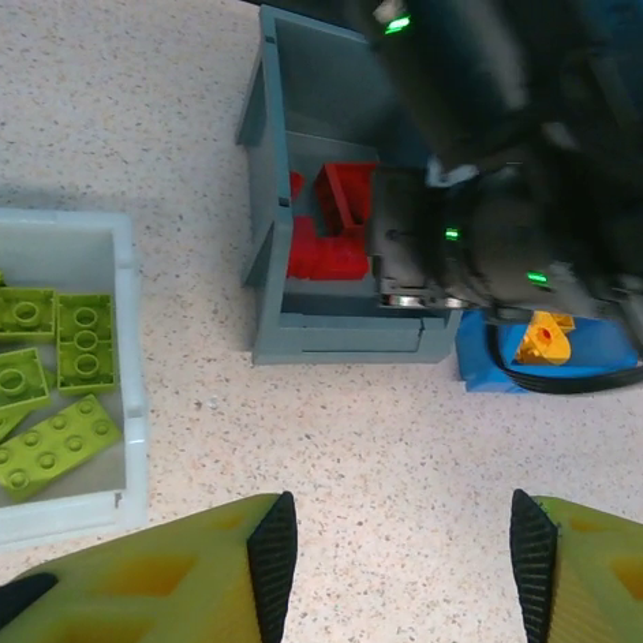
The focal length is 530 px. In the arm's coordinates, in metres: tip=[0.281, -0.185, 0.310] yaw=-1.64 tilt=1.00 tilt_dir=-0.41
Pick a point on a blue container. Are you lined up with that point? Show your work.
Blue container: at (602, 348)
Where the gripper would land, going straight down: (190, 561)
Gap right in the image ≈ 0.330 m
Gap up in the image ≈ 0.188 m
Image right, in the arm's axes = (cos(yaw), sin(yaw)) = (cos(-1.64), sin(-1.64)) = (-0.069, -0.998)
Image up, in the arm's axes = (-sin(yaw), cos(yaw)) = (0.998, -0.069)
Move = gap right × image right + gap up × image up = 0.330 × (-0.069, -0.998) + 0.188 × (0.998, -0.069) = (0.165, -0.342) m
Goal = tip + move = (0.281, -0.185) + (0.165, -0.342) = (0.446, -0.527) m
Length of the move = √(0.165² + (-0.342)²) = 0.380 m
Lined up (within 0.02 m)? 0.380 ≥ 0.02, so no
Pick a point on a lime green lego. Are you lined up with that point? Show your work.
Lime green lego: at (34, 458)
Where the gripper would land, going straight down: (190, 561)
Gap right in the image ≈ -0.097 m
Gap up in the image ≈ 0.052 m
Image right, in the arm's axes = (cos(yaw), sin(yaw)) = (cos(-1.64), sin(-1.64)) = (-0.069, -0.998)
Image up, in the arm's axes = (-sin(yaw), cos(yaw)) = (0.998, -0.069)
Move = gap right × image right + gap up × image up = -0.097 × (-0.069, -0.998) + 0.052 × (0.998, -0.069) = (0.059, 0.093) m
Goal = tip + move = (0.281, -0.185) + (0.059, 0.093) = (0.340, -0.092) m
Length of the move = √(0.059² + 0.093²) = 0.110 m
Lined up (within 0.02 m)? 0.110 ≥ 0.02, so no
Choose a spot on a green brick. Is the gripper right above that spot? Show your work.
Green brick: at (10, 381)
Where the gripper would land, going straight down: (190, 561)
Gap right in the image ≈ -0.119 m
Gap up in the image ≈ 0.093 m
Image right, in the arm's axes = (cos(yaw), sin(yaw)) = (cos(-1.64), sin(-1.64)) = (-0.069, -0.998)
Image up, in the arm's axes = (-sin(yaw), cos(yaw)) = (0.998, -0.069)
Move = gap right × image right + gap up × image up = -0.119 × (-0.069, -0.998) + 0.093 × (0.998, -0.069) = (0.101, 0.112) m
Goal = tip + move = (0.281, -0.185) + (0.101, 0.112) = (0.382, -0.073) m
Length of the move = √(0.101² + 0.112²) = 0.151 m
Lined up (within 0.02 m)? 0.151 ≥ 0.02, so no
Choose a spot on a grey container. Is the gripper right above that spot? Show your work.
Grey container: at (322, 105)
Where the gripper would land, going straight down: (190, 561)
Gap right in the image ≈ 0.044 m
Gap up in the image ≈ 0.372 m
Image right, in the arm's axes = (cos(yaw), sin(yaw)) = (cos(-1.64), sin(-1.64)) = (-0.069, -0.998)
Image up, in the arm's axes = (-sin(yaw), cos(yaw)) = (0.998, -0.069)
Move = gap right × image right + gap up × image up = 0.044 × (-0.069, -0.998) + 0.372 × (0.998, -0.069) = (0.368, -0.070) m
Goal = tip + move = (0.281, -0.185) + (0.368, -0.070) = (0.649, -0.255) m
Length of the move = √(0.368² + (-0.070)²) = 0.375 m
Lined up (within 0.02 m)? 0.375 ≥ 0.02, so no
